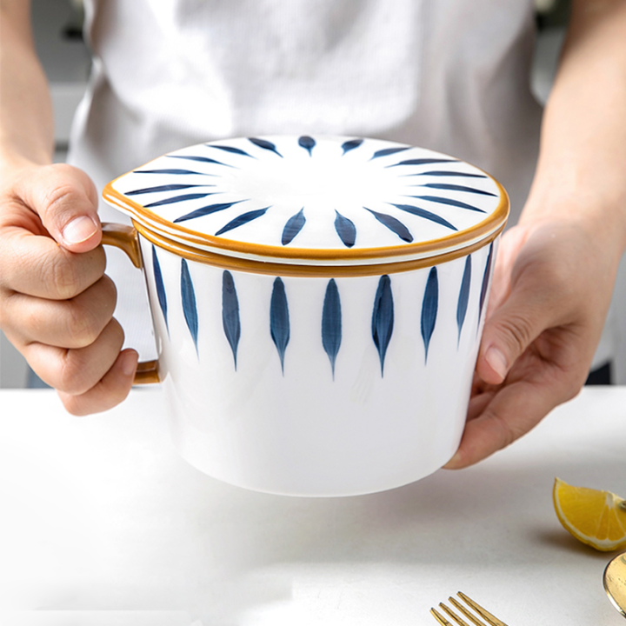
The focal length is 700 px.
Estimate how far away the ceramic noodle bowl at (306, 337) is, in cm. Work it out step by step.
Opposite edges: (102, 225), (505, 223)
Physical size ≈ 21.5 cm
Apparent size = √((505 − 102)² + (225 − 223)²) = 403 px
Depth = focal length × physical size ÷ apparent size = 700 × 21.5 ÷ 403 = 37.3 cm
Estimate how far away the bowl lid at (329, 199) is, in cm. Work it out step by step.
Opposite edges: (102, 197), (508, 197)
Physical size ≈ 22.0 cm
Apparent size = 508 − 102 = 406 px
Depth = focal length × physical size ÷ apparent size = 700 × 22.0 ÷ 406 = 37.9 cm
